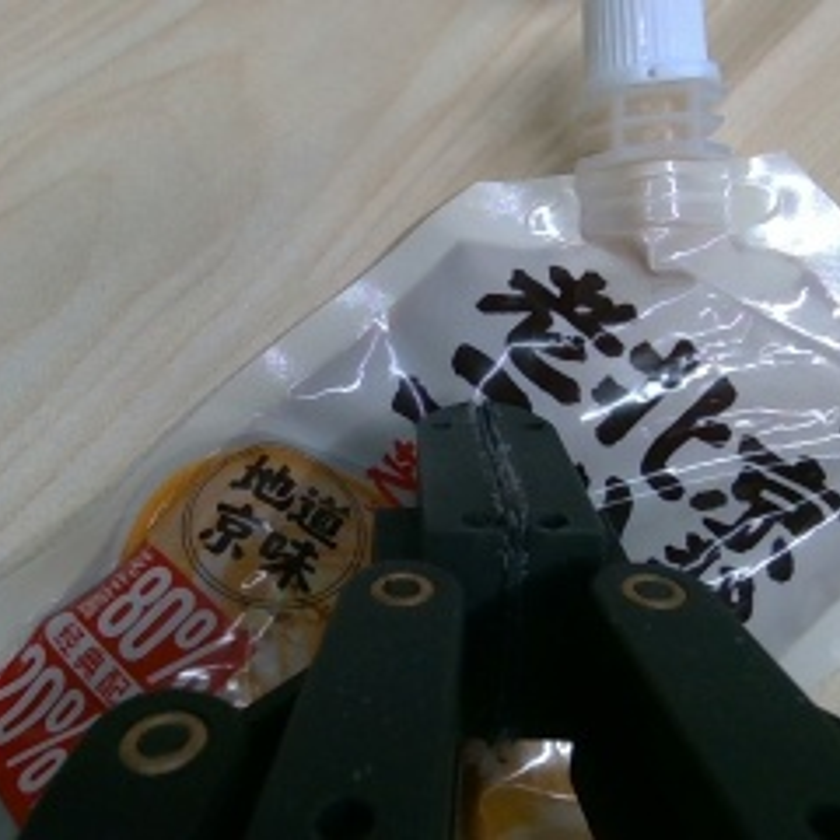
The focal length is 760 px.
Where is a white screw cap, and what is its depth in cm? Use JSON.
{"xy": [621, 50], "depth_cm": 11.3}
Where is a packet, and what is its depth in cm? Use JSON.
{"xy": [656, 299], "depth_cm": 11.5}
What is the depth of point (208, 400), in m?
0.114
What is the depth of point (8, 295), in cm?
11.5
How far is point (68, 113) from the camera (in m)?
0.122
